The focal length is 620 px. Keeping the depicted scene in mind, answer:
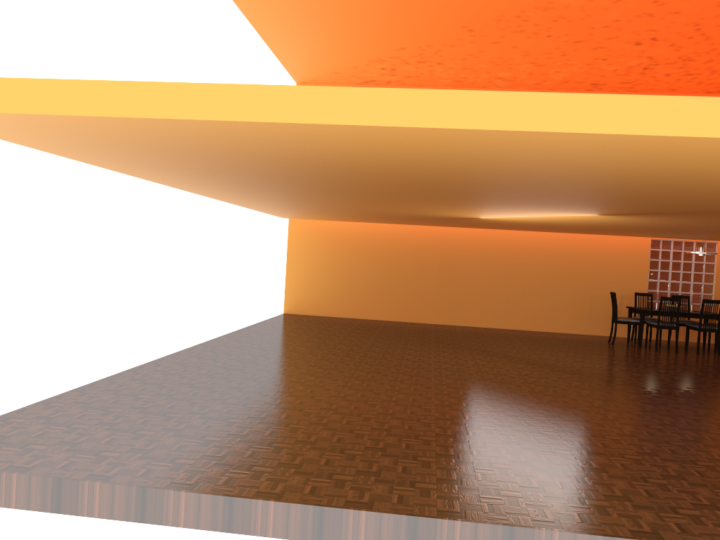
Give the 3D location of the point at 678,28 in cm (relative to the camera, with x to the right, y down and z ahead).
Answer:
(396, -301, 776)

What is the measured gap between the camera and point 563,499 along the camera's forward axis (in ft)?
10.1

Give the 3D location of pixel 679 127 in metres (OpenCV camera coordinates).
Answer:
(1.34, -0.60, 2.61)

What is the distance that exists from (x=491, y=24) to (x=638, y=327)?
5813mm

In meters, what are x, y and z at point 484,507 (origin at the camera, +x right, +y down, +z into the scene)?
(0.58, 1.11, 2.91)

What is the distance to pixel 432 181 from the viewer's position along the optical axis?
461cm

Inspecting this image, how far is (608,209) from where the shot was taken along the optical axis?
5.97 metres

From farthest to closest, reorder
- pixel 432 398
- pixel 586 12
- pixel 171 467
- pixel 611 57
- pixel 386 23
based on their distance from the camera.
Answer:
pixel 611 57 → pixel 386 23 → pixel 586 12 → pixel 432 398 → pixel 171 467

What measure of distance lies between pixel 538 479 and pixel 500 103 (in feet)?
6.50

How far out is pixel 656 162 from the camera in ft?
10.7

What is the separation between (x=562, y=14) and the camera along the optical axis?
24.7ft

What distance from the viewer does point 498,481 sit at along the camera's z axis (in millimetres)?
3258

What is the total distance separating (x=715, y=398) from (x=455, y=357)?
2.69 metres

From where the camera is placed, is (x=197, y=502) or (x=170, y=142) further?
(x=170, y=142)

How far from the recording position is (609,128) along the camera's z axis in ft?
8.66

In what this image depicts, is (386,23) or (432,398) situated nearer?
(432,398)

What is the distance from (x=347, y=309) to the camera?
11264 millimetres

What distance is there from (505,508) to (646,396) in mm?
3403

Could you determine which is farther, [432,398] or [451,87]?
[451,87]

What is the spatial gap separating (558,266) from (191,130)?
8848 mm

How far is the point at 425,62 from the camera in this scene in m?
9.71

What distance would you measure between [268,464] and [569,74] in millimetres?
8612

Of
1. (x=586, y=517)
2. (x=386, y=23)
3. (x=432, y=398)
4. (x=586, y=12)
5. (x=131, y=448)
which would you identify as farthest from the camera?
(x=386, y=23)
